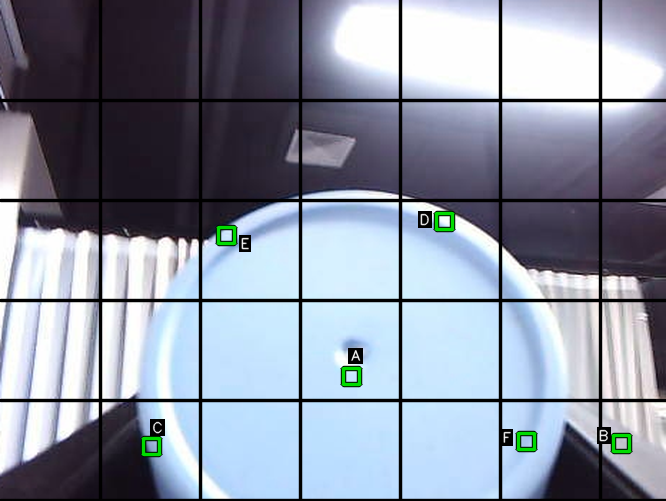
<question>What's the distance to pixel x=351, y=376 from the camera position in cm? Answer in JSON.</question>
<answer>{"value_cm": 9.0}</answer>
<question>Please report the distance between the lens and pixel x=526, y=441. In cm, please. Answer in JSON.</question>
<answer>{"value_cm": 8.5}</answer>
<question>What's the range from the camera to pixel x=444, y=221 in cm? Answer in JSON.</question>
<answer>{"value_cm": 10.4}</answer>
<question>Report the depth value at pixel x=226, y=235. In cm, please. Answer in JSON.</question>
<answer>{"value_cm": 10.4}</answer>
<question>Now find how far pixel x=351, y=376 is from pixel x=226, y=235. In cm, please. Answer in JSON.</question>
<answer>{"value_cm": 3.1}</answer>
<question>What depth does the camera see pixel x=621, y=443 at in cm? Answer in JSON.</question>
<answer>{"value_cm": 9.6}</answer>
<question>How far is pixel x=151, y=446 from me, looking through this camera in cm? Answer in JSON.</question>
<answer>{"value_cm": 8.5}</answer>
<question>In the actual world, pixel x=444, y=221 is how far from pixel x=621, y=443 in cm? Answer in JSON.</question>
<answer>{"value_cm": 4.3}</answer>
